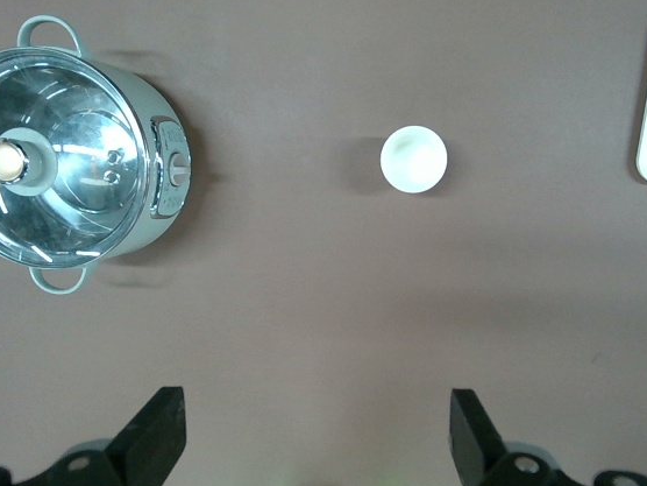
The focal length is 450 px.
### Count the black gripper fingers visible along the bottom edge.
There are two black gripper fingers.

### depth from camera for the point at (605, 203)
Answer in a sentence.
Its depth is about 58.7 cm.

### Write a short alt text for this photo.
Electric cooking pot and white round object on a plain surface

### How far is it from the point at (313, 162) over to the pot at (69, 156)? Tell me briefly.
Close to 31.2 cm.

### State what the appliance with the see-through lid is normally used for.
It is normally used for cooking food.

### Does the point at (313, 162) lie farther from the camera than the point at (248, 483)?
No.

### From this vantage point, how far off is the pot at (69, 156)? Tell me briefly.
About 58.7 cm from the camera.

